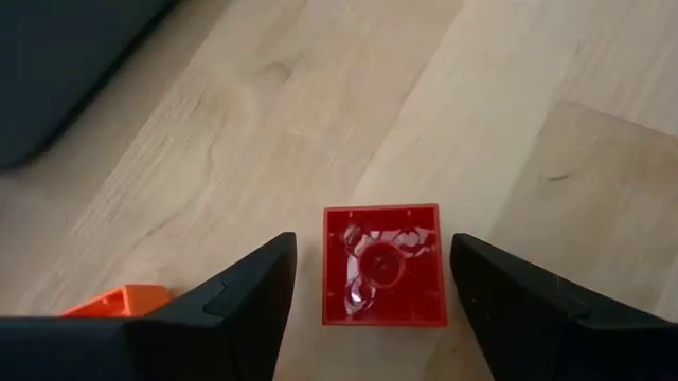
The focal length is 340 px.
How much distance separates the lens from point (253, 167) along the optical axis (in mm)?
130

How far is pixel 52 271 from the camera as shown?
0.132 meters

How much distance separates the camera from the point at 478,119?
0.121m

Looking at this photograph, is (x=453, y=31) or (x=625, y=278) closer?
(x=625, y=278)

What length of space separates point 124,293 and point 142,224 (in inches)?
1.57

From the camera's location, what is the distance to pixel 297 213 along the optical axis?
0.123 meters

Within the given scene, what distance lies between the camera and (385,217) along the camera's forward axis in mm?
94

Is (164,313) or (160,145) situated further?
(160,145)

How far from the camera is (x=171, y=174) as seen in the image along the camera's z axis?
0.136 m

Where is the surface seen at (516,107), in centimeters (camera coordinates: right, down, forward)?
(6.1, -3.0, 12.0)

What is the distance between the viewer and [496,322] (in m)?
0.081

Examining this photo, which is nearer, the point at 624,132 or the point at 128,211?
the point at 624,132

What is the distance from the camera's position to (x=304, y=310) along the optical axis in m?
0.113

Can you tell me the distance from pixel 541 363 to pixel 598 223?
6.2 centimetres

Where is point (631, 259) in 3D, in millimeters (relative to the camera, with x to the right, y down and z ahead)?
(87, 20, 101)

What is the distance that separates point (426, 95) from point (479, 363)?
0.091 metres

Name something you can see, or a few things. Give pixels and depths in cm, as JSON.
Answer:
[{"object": "orange brick", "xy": [117, 303], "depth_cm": 10.1}, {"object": "red brick", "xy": [382, 264], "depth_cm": 9.2}]

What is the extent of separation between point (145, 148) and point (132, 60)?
0.047 metres
